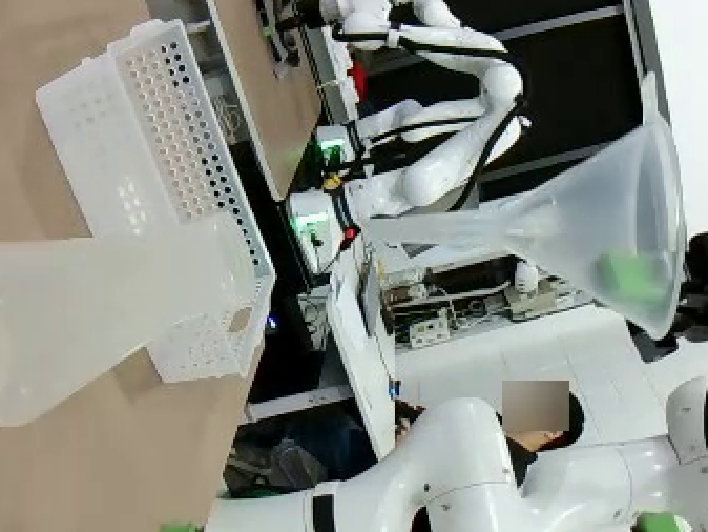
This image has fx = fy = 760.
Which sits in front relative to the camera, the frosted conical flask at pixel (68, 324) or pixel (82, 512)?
The nearer one is the frosted conical flask at pixel (68, 324).
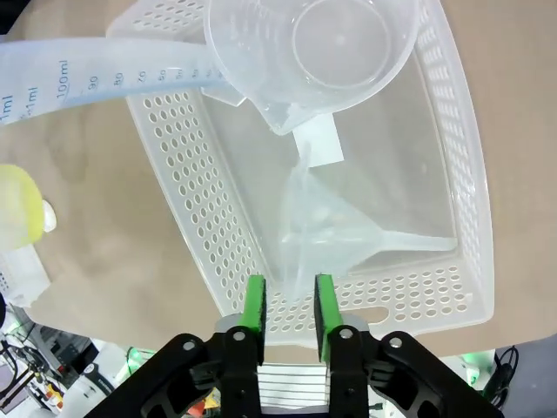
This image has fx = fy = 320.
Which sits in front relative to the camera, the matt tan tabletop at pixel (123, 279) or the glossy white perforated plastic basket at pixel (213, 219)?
The nearer one is the glossy white perforated plastic basket.
